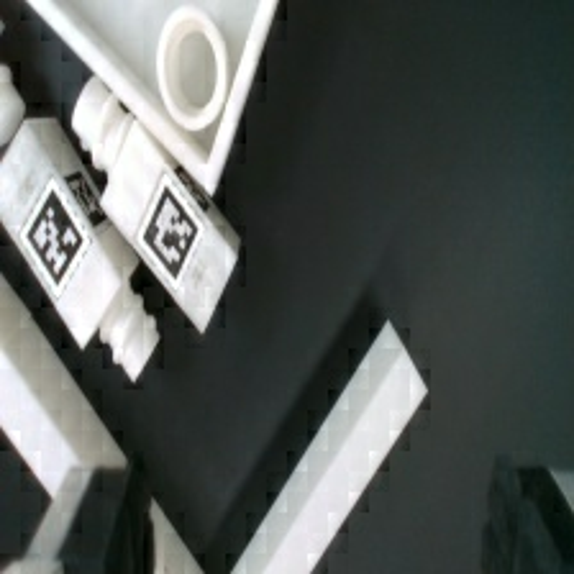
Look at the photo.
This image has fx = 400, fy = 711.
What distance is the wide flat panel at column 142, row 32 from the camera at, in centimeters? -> I'd say 21.8 centimeters.
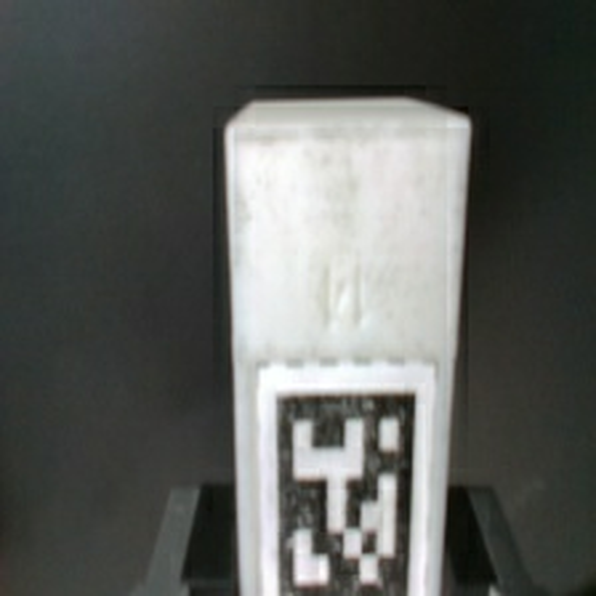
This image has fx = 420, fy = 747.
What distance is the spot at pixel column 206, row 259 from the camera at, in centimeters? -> I'd say 9.3 centimeters.
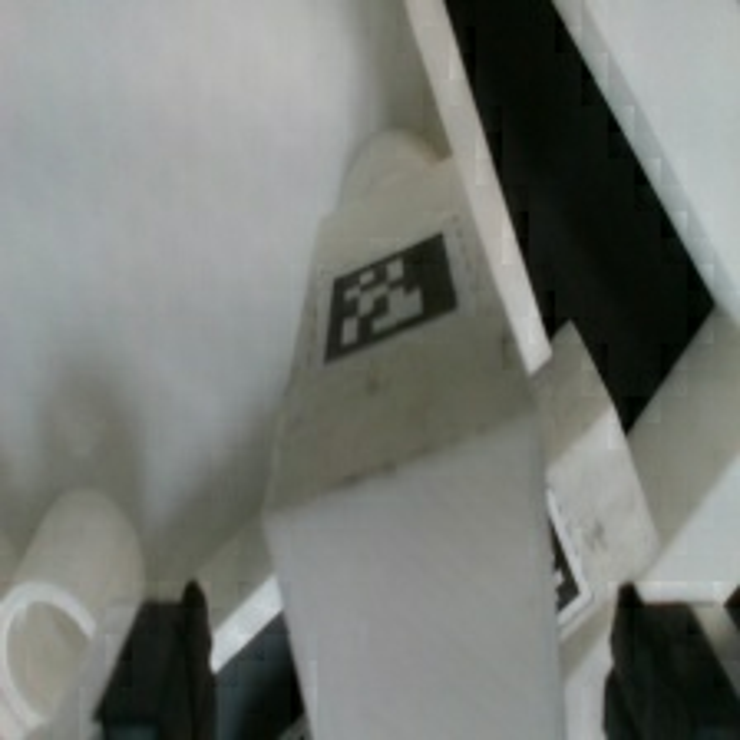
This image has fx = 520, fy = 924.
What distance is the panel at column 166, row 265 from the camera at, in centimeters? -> I'd say 14.7 centimeters.
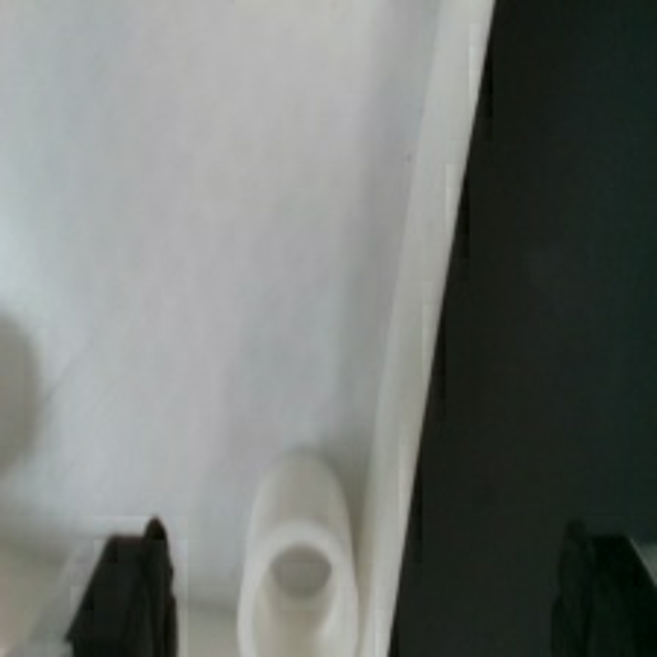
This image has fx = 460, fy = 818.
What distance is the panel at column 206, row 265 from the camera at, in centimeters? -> I'd say 14.0 centimeters.
